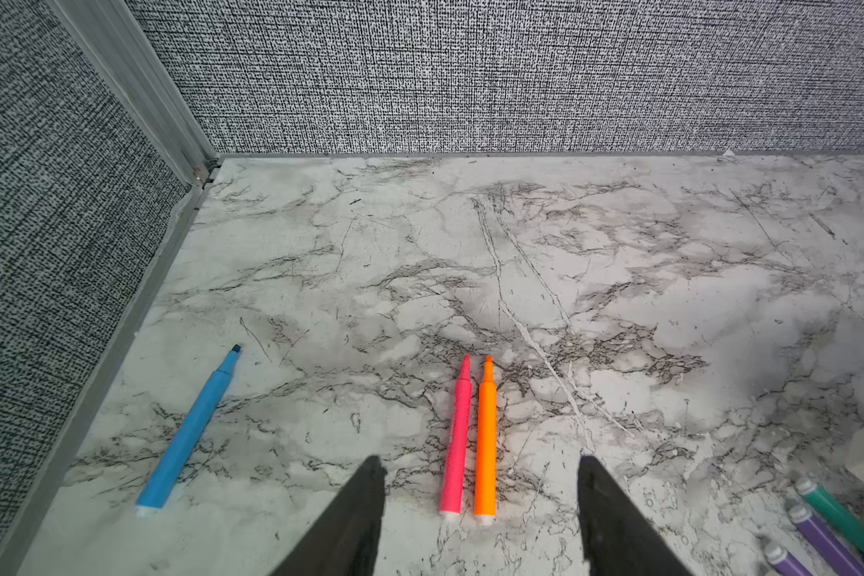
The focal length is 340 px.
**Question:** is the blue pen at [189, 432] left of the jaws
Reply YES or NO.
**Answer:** YES

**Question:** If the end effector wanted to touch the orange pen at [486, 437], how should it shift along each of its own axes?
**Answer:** 0.007 m right, 0.142 m down, 0.128 m forward

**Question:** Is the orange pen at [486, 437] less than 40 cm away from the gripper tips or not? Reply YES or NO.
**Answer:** YES

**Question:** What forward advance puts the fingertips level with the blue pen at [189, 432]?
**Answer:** 0.122 m

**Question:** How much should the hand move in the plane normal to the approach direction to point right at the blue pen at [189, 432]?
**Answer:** 0.224 m left, 0.128 m down

